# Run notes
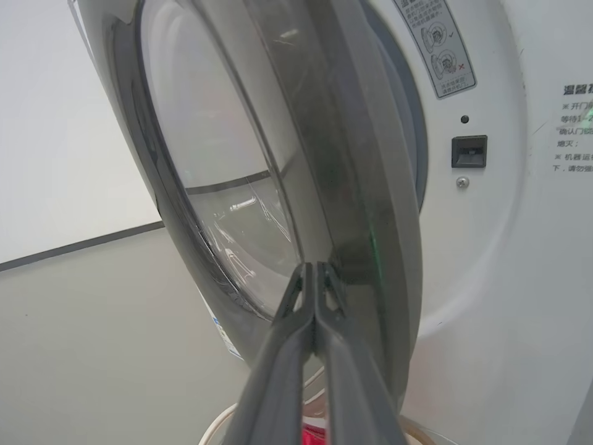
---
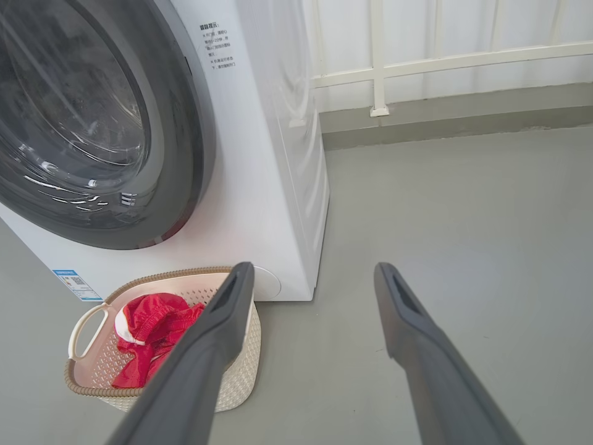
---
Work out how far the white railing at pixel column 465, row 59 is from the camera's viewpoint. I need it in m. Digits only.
0.991
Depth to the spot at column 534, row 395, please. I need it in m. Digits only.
0.382
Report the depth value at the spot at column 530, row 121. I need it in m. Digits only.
0.965
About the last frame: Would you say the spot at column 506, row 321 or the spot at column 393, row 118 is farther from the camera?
spot at column 393, row 118
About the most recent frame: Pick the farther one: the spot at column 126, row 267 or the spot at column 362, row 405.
spot at column 126, row 267
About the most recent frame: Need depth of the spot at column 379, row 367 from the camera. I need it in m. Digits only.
0.460
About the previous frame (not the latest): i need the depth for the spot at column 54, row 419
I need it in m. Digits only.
0.636
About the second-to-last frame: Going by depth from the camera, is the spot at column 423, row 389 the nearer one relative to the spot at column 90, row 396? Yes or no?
Yes
